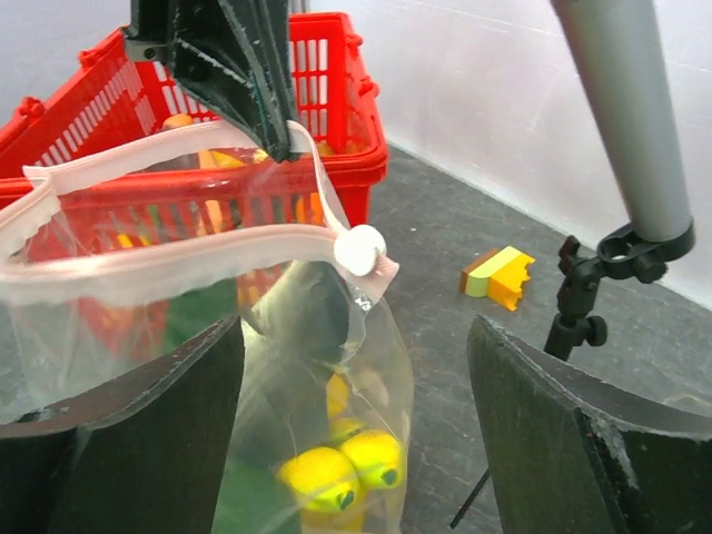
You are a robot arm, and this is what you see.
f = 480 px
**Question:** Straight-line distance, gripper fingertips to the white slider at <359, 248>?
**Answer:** The distance separating the white slider at <359, 248> from the fingertips is 3 cm.

